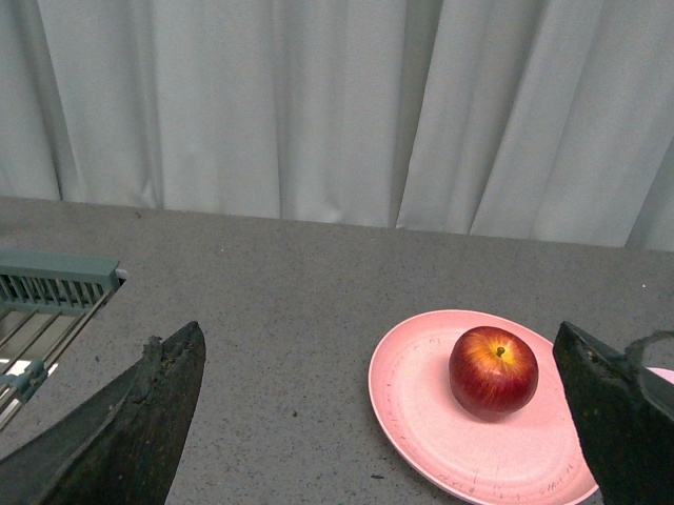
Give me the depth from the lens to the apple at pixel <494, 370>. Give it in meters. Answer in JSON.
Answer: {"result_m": 0.372}
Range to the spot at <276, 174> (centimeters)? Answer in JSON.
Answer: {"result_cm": 70.0}
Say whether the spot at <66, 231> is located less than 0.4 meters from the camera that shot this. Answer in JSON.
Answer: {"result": false}
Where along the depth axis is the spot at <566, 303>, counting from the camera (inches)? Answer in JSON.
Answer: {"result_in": 22.8}
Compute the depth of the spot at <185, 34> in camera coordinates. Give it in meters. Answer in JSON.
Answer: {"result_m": 0.592}
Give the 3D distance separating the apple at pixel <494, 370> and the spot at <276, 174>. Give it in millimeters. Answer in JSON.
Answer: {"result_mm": 473}
